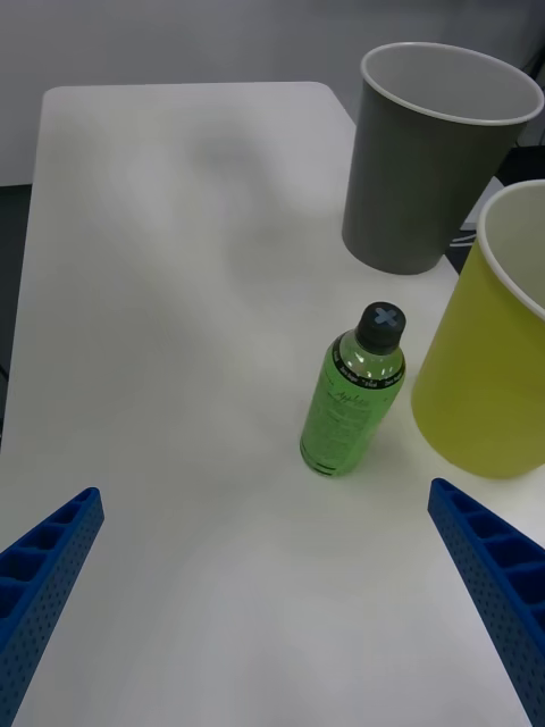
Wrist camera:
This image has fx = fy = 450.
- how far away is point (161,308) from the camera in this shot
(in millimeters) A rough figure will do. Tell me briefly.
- From where the picture was taken, point (161,308) is about 564 millimeters away.
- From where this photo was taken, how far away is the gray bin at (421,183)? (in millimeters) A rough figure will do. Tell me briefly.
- From where the picture was taken, the gray bin at (421,183) is about 515 millimeters away.
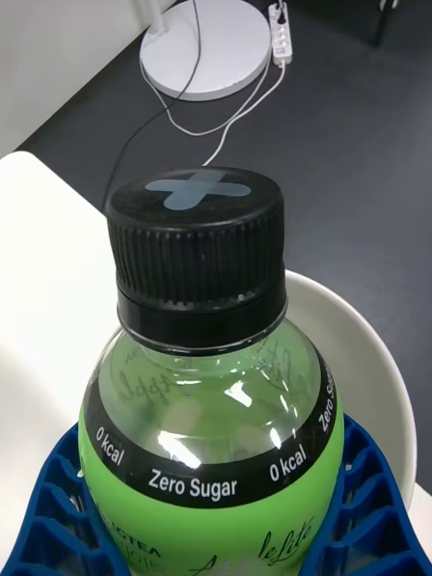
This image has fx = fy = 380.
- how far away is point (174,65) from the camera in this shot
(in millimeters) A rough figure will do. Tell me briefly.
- From where the picture was taken, point (174,65) is about 1610 millimeters away.
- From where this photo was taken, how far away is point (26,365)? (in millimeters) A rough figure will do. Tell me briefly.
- From where the picture was taken, point (26,365) is about 505 millimeters away.
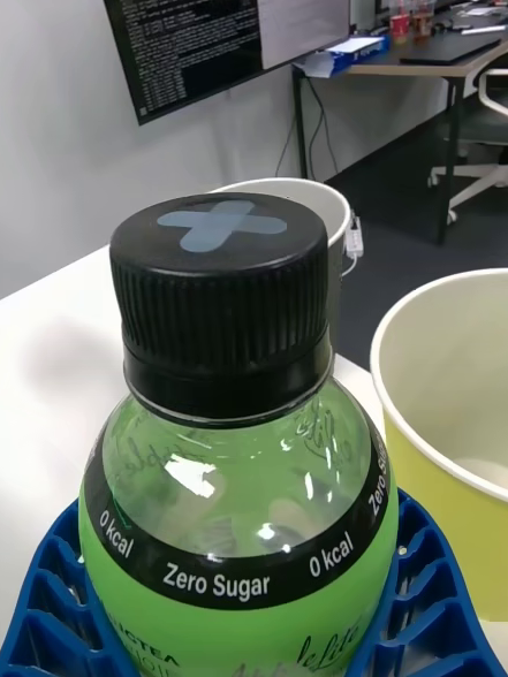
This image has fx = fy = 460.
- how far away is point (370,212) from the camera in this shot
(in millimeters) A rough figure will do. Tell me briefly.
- From where the picture was taken, point (370,212) is about 2418 millimeters away.
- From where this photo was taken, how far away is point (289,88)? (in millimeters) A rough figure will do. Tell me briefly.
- From where the picture was taken, point (289,88) is about 2209 millimeters away.
